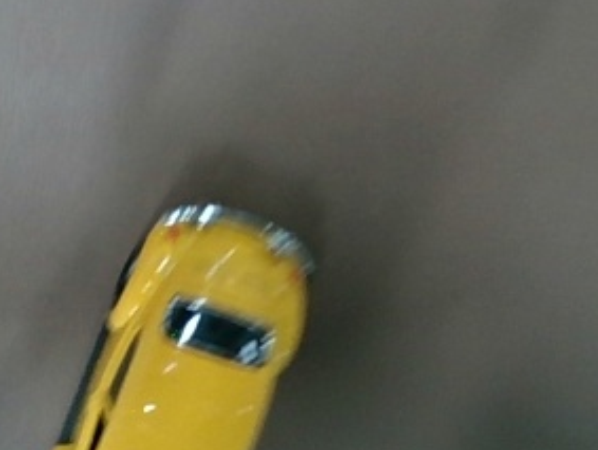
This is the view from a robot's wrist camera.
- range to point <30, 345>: 21.6 cm.
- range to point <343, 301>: 22.9 cm.
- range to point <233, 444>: 18.6 cm.
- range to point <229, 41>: 20.4 cm.
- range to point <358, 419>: 24.0 cm.
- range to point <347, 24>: 20.9 cm.
